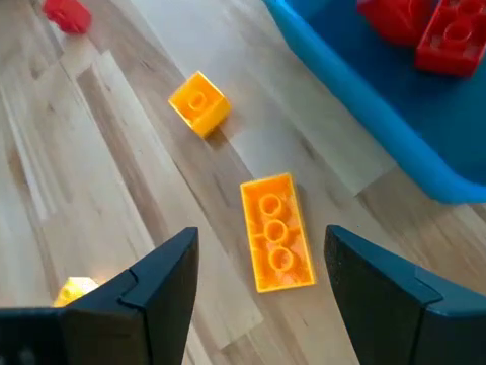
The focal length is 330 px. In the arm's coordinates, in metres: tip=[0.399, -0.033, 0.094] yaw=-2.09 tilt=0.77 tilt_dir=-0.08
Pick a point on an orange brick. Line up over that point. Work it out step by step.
Orange brick: at (277, 244)
Spot straight below the gripper: (308, 262)
Offset right in the image ≈ -0.017 m
Offset up in the image ≈ 0.010 m
Image right, in the arm's axes = (cos(yaw), sin(yaw)) = (cos(-2.09), sin(-2.09)) = (-0.496, -0.868)
Image up, in the arm's axes = (-sin(yaw), cos(yaw)) = (0.868, -0.496)
Move = offset right × image right + offset up × image up = -0.017 × (-0.496, -0.868) + 0.010 × (0.868, -0.496) = (0.017, 0.010) m
Target = tip + move = (0.399, -0.033) + (0.017, 0.010) = (0.416, -0.023) m
Length of the move = √(0.017² + 0.010²) = 0.01972 m
Lined up before moving (within 0.02 m)? 0.01972 < 0.02, so yes
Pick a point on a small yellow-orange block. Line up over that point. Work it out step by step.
Small yellow-orange block: at (198, 103)
Spot straight below the gripper: (308, 262)
Offset right in the image ≈ -0.072 m
Offset up in the image ≈ 0.114 m
Image right, in the arm's axes = (cos(yaw), sin(yaw)) = (cos(-2.09), sin(-2.09)) = (-0.496, -0.868)
Image up, in the arm's axes = (-sin(yaw), cos(yaw)) = (0.868, -0.496)
Move = offset right × image right + offset up × image up = -0.072 × (-0.496, -0.868) + 0.114 × (0.868, -0.496) = (0.135, 0.006) m
Target = tip + move = (0.399, -0.033) + (0.135, 0.006) = (0.534, -0.027) m
Length of the move = √(0.135² + 0.006²) = 0.135 m
Lined up before moving (within 0.02 m)? 0.135 ≥ 0.02, so no
